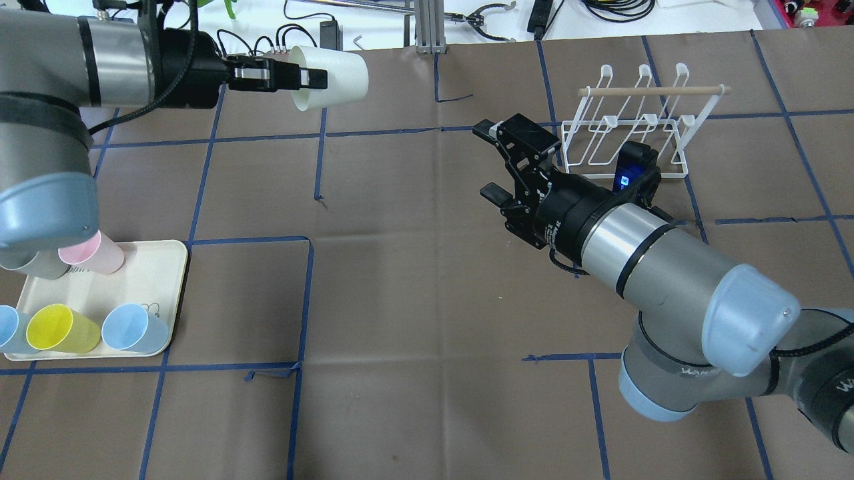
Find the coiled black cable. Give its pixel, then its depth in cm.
(614, 11), 120.4 cm
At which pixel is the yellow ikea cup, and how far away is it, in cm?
(55, 327), 80.2 cm
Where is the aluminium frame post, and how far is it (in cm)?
(430, 36), 102.6 cm
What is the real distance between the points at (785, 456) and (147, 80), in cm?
95.9
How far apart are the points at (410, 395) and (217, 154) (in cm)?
64.5
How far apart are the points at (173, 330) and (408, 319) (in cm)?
41.9
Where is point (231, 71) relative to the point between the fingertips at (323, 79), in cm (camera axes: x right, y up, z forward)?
-6.8, -2.5, -9.9
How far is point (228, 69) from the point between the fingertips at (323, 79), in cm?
12.5
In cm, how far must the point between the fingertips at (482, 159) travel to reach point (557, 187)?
12.8
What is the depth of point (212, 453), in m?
0.746
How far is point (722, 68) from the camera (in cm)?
100.7
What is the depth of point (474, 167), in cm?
94.1
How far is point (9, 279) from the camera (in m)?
0.898
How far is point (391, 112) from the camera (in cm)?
100.7
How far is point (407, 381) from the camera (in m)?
0.775
